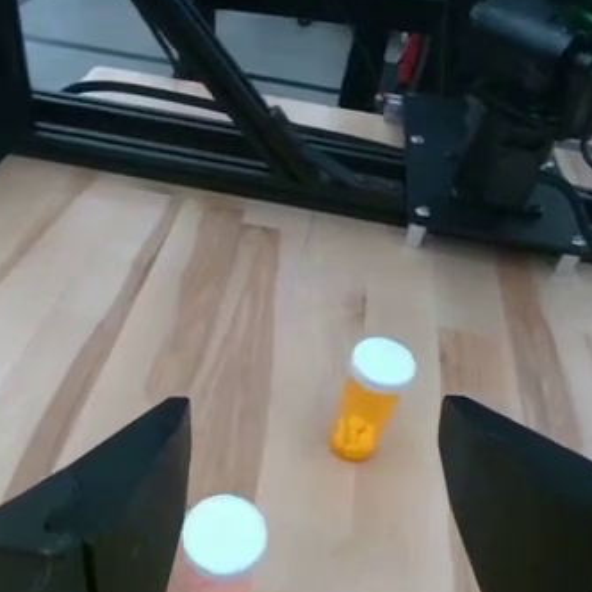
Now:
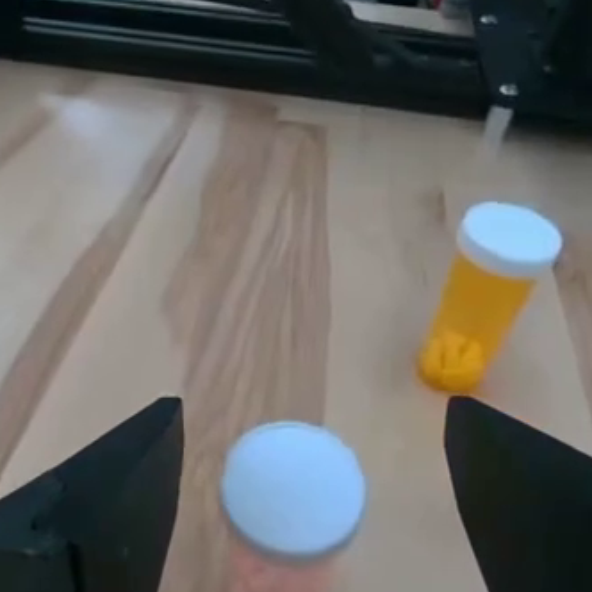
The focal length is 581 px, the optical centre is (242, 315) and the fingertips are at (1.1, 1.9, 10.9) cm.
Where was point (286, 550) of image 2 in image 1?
[219, 572]
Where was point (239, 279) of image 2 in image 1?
[204, 366]
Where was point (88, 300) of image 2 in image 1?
[90, 381]
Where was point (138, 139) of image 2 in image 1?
[130, 236]
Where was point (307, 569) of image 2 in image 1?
[235, 585]
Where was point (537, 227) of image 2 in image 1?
[402, 359]
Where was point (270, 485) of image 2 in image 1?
[210, 536]
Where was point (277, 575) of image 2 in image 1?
[216, 587]
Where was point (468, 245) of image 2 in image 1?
[354, 370]
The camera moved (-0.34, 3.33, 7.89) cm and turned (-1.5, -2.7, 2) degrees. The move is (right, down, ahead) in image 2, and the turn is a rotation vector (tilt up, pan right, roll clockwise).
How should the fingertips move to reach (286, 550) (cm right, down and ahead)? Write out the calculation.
Match in image 1: (219, 572)
Lens distortion: small
Corrected for the turn = (219, 572) rotated by (1.5, 2.7, -2) degrees = (255, 554)
Disparity in x = 255 - 286 = -31 px
Pixels from centre = 255 - 242 = 13 px
Depth = (focal length × move right - pixels from centre × move ahead) / disparity = (581 × (-0.34) - 13 × 7.89) / (-31) = (-197.54 - 102.57) / (-31) = -300.11 / (-31) = 9.7 cm
Right of the camera = (x - centre x) × depth / focal length = (286 - 242) × 9.7 / 581 = 0.7 cm
Down from the camera = (y - centre y) × depth / focal length = (550 - 315) × 9.7 / 581 = 3.9 cm
Offset = (right, down, depth) - fingertips = (0.7, 3.9, 9.7) - (1.1, 1.9, 10.9) = (-0.4, 2.0, -1.2) cm
Between the fingers? maybe
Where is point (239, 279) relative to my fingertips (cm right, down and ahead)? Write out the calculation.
Match in image 1: (204, 366)
Lens distortion: small
Corrected for the turn = (204, 366) rotated by (1.5, 2.7, -2) degrees = (233, 351)
Disparity in y = 351 - 279 = 72 px
Pixels from centre = 351 - 315 = 36 px
Depth = (focal length × move down - pixels from centre × move ahead) / disparity = (581 × 3.33 - 36 × 7.89) / 72 = (1934.73 - 284.04) / 72 = 1650.69 / 72 = 22.9 cm
Right of the camera = (x - centre x) × depth / focal length = (239 - 242) × 22.9 / 581 = -0.1 cm
Down from the camera = (y - centre y) × depth / focal length = (279 - 315) × 22.9 / 581 = -1.4 cm
Offset = (right, down, depth) - fingertips = (-0.1, -1.4, 22.9) - (1.1, 1.9, 10.9) = (-1.2, -3.3, 12.0) cm
Between the fingers? no
